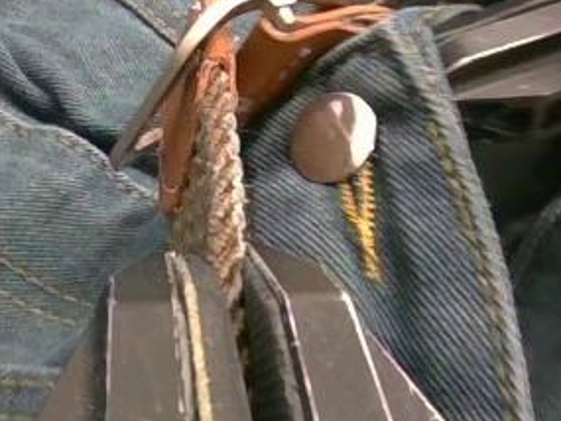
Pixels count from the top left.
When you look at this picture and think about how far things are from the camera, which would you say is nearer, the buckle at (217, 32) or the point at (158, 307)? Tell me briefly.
The point at (158, 307) is closer.
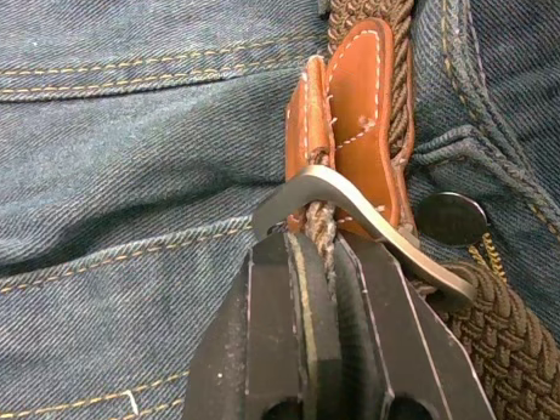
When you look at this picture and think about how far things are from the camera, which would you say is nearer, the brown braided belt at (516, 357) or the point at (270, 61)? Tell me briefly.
The brown braided belt at (516, 357) is closer.
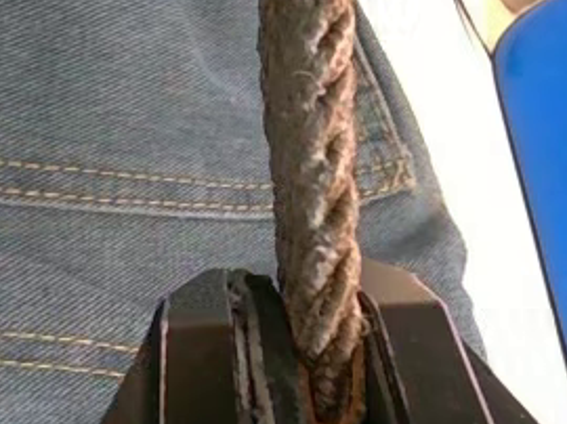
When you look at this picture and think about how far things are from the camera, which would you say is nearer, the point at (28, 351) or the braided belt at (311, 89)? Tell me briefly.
The braided belt at (311, 89) is closer.
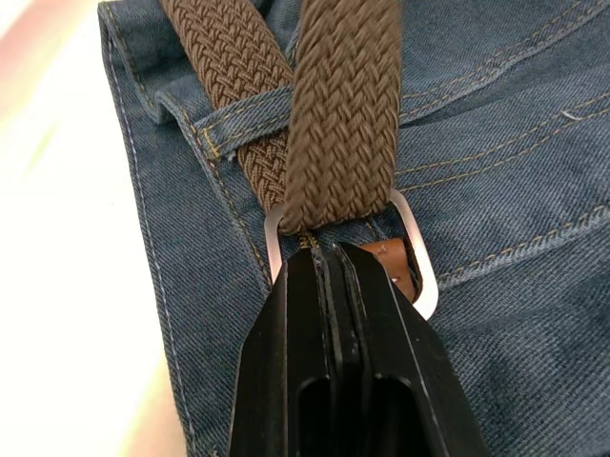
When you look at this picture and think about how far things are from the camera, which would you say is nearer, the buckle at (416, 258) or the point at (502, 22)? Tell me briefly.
The buckle at (416, 258) is closer.
